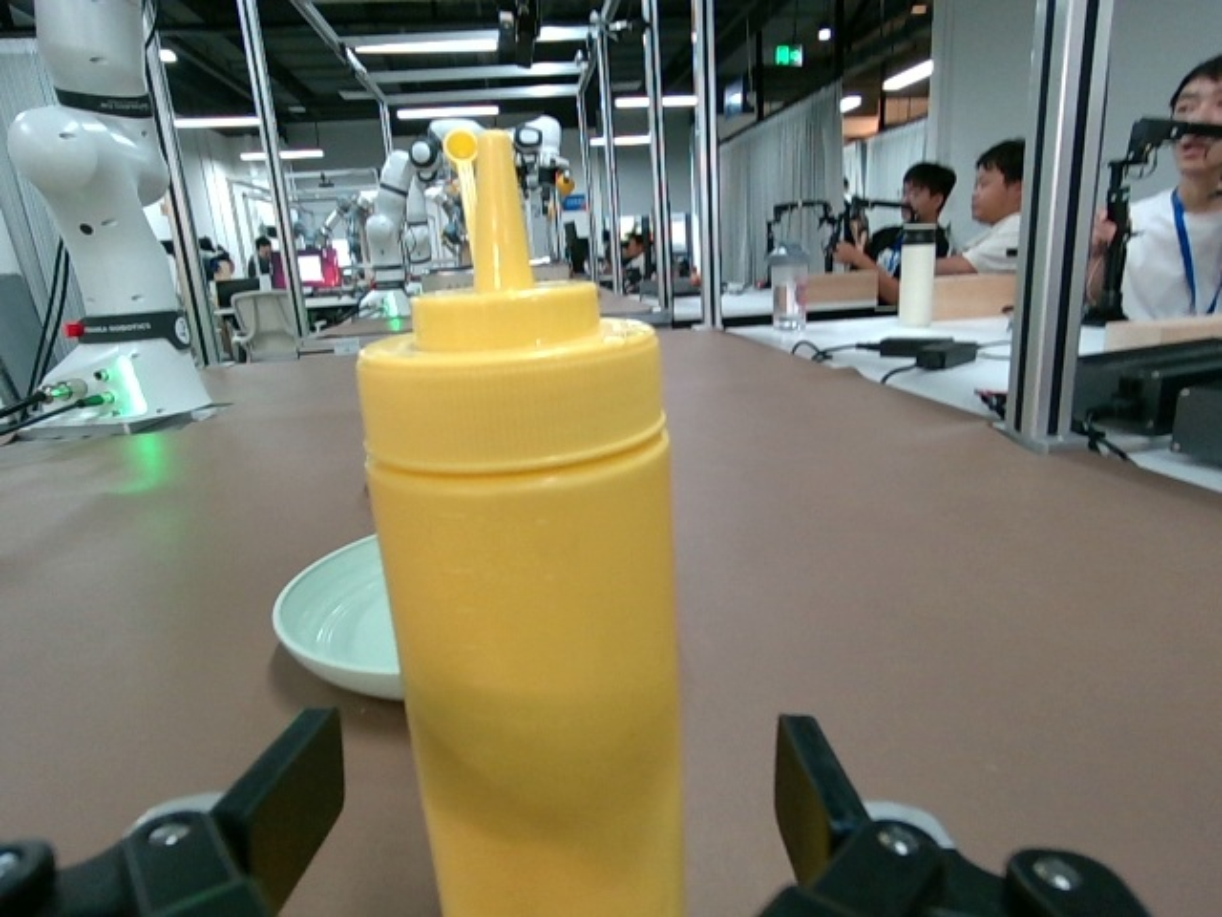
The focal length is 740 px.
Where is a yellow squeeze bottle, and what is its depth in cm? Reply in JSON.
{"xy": [520, 447], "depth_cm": 12.7}
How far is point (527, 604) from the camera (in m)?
0.135
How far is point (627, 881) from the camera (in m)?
0.161
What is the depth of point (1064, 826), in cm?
22.8
